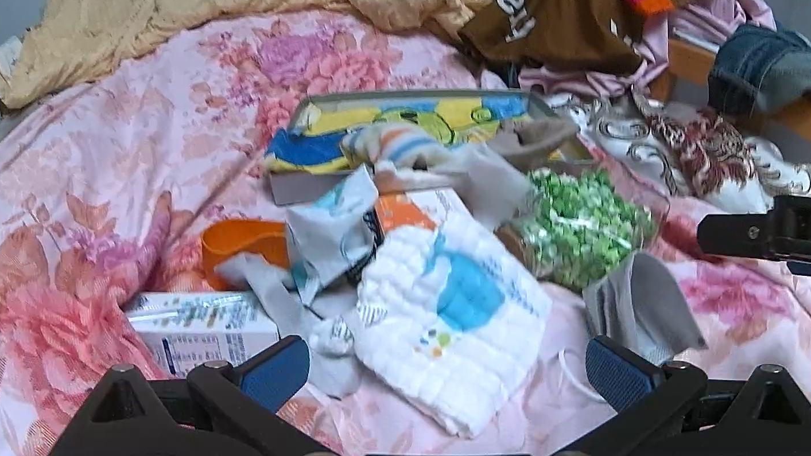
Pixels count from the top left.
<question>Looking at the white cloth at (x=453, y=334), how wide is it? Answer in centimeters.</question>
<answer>approximately 12.3 centimeters</answer>
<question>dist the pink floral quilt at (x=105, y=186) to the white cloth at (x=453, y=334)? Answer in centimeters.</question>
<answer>approximately 37.8 centimeters</answer>
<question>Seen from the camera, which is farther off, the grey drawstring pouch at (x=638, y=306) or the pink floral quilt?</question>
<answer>the pink floral quilt</answer>
